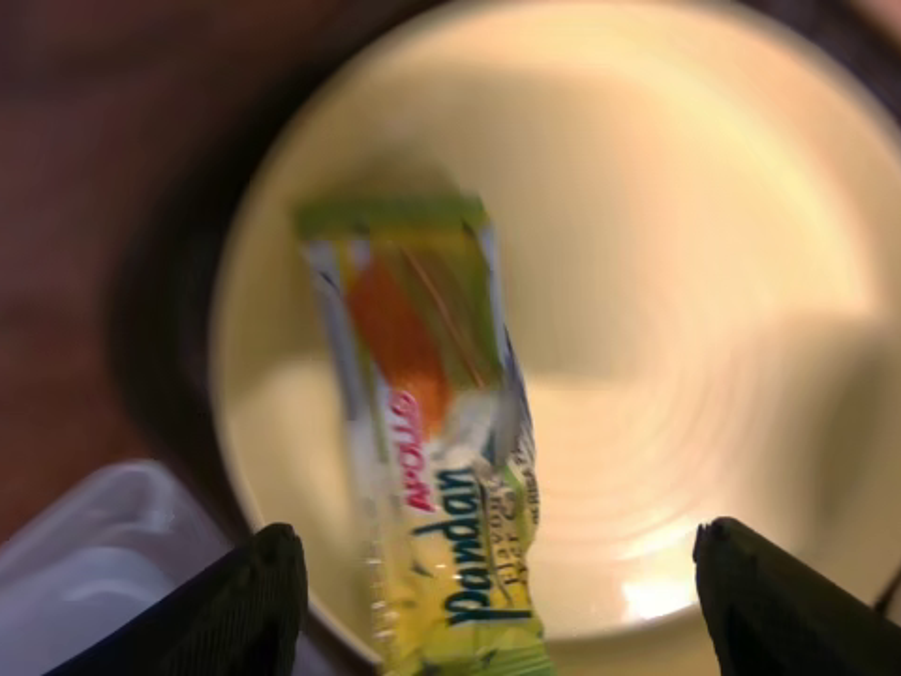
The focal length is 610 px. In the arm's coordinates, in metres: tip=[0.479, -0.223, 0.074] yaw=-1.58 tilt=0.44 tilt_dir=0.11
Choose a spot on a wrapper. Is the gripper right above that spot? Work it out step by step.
Wrapper: at (425, 451)
Spot straight below the gripper: (505, 458)
Gap right in the image ≈ -0.021 m
Gap up in the image ≈ 0.002 m
Image right, in the arm's axes = (cos(yaw), sin(yaw)) = (cos(-1.58), sin(-1.58)) = (-0.009, -1.000)
Image up, in the arm's axes = (-sin(yaw), cos(yaw)) = (1.000, -0.009)
Move = gap right × image right + gap up × image up = -0.021 × (-0.009, -1.000) + 0.002 × (1.000, -0.009) = (0.002, 0.021) m
New position = tip + move = (0.479, -0.223) + (0.002, 0.021) = (0.481, -0.202) m
Distance to move = √(0.002² + 0.021²) = 0.021 m
Lined up (within 0.02 m)? 0.021 ≥ 0.02, so no
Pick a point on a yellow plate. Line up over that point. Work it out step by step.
Yellow plate: at (736, 338)
Spot straight below the gripper: (505, 458)
Gap right in the image ≈ 0.064 m
Gap up in the image ≈ 0.033 m
Image right, in the arm's axes = (cos(yaw), sin(yaw)) = (cos(-1.58), sin(-1.58)) = (-0.009, -1.000)
Image up, in the arm's axes = (-sin(yaw), cos(yaw)) = (1.000, -0.009)
Move = gap right × image right + gap up × image up = 0.064 × (-0.009, -1.000) + 0.033 × (1.000, -0.009) = (0.032, -0.064) m
New position = tip + move = (0.479, -0.223) + (0.032, -0.064) = (0.511, -0.287) m
Distance to move = √(0.032² + (-0.064)²) = 0.072 m
Lined up to begin with (within 0.02 m)? 0.072 ≥ 0.02, so no
